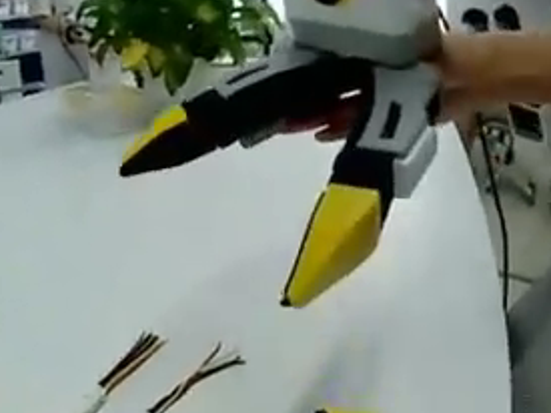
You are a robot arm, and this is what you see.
### Guess how far the spot at pixel x=257, y=179 is from the lens. Measure in m. Answer in a sentence.
The distance from the camera to the spot at pixel x=257, y=179 comes out to 0.560 m.

### Report the depth value at the spot at pixel x=233, y=403. Measure in m. Answer in a sentence.
The spot at pixel x=233, y=403 has a depth from the camera of 0.233 m.

### The spot at pixel x=371, y=303 is it farther from camera than the spot at pixel x=411, y=59? Answer yes or no.
yes

### Tell me if the spot at pixel x=103, y=287 is nearer to the camera than 0.2 m. Answer yes or no.
no

### Depth reading at the spot at pixel x=439, y=407? Measure in m. Answer in a sentence.
The distance between the lens and the spot at pixel x=439, y=407 is 0.240 m.

### Tell me how far into the scene the spot at pixel x=407, y=13 sits, measured from the camera. Measure in m. Answer in a sentence.
From where the picture was taken, the spot at pixel x=407, y=13 is about 0.175 m away.

